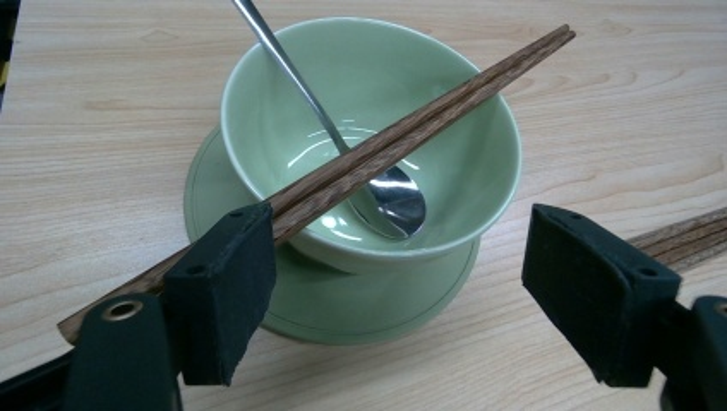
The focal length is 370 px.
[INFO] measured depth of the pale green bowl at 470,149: 0.180m.
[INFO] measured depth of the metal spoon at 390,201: 0.174m.
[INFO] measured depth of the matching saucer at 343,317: 0.170m.
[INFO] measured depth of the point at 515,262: 0.209m.
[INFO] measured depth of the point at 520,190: 0.236m.
